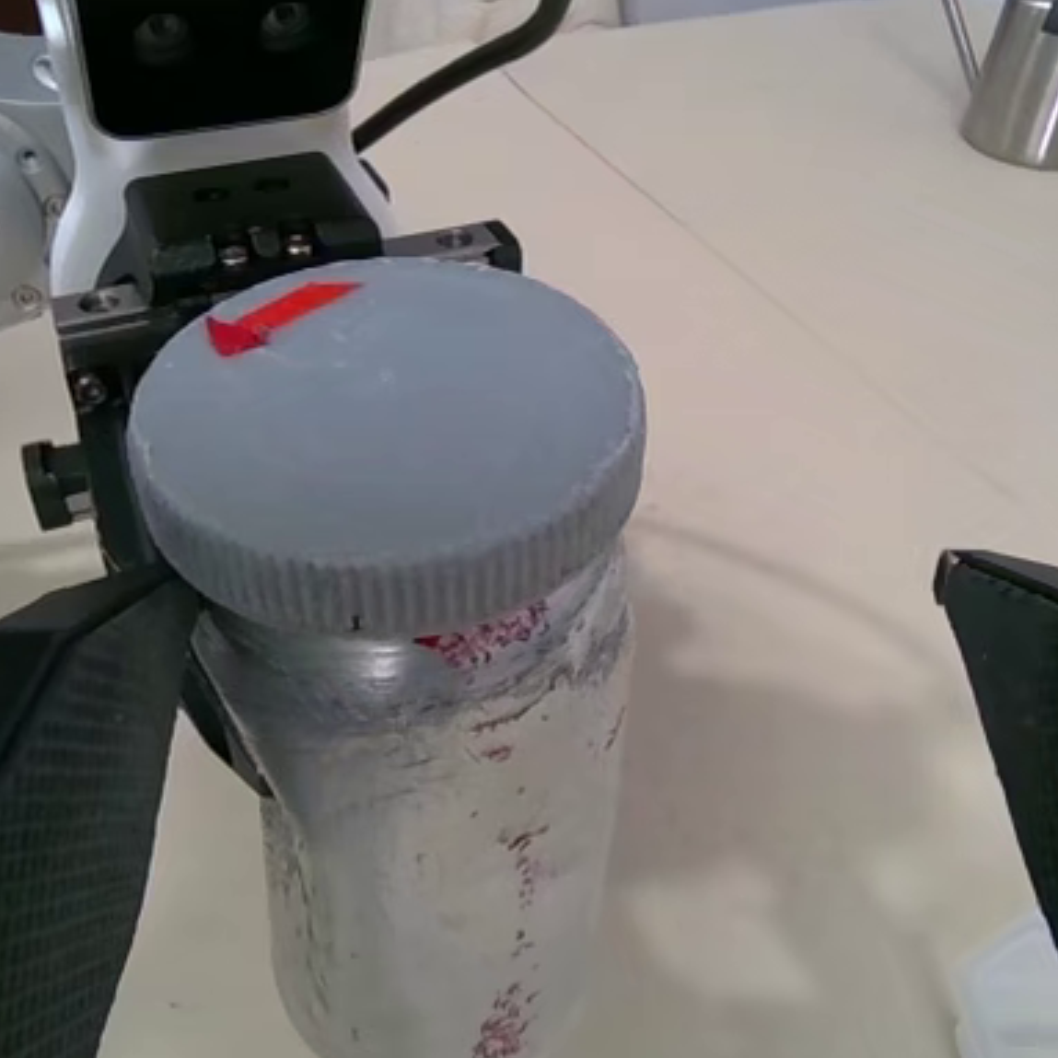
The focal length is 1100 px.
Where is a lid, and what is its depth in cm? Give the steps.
Pixel: (388, 446)
Opposite edges: (131, 447), (642, 447)
Apparent size = 642 - 131 = 511 px
True size ≈ 4.7 cm
Depth = focal length · true size / apparent size = 1100 · 4.7 / 511 = 10.1 cm
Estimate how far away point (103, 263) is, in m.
0.19
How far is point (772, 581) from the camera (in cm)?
34.3
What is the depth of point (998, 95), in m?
0.58
